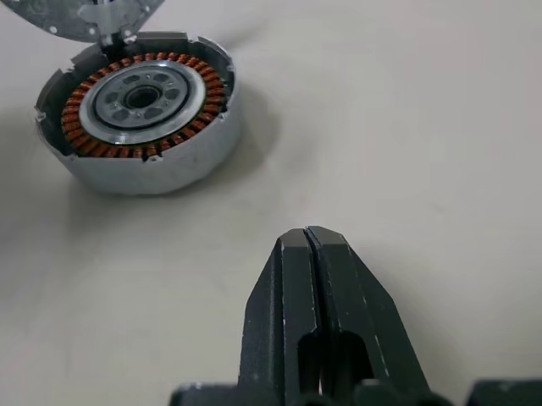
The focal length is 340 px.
**The motor housing at (139,111) — depth? A rough figure will do. Tell me briefly.**
The camera is 158 millimeters from the motor housing at (139,111).

**Checking: how far is the spot at pixel (499,388) from my camera right now? A rough figure will do. Tell me briefly.**
49 millimeters or so.

**Depth reading at the spot at pixel (157,219)? A rough figure will do. Tell me briefly.**
Looks like 151 millimeters.

**how much further back is the spot at pixel (180,74) compared to the spot at pixel (129,337)
A rough figure will do. Tell me briefly.**
by 49 millimeters

**The spot at pixel (326,145) is how far from the motor housing at (139,111)? A rough figure will do. Tell me briefly.**
Looks like 92 millimeters.

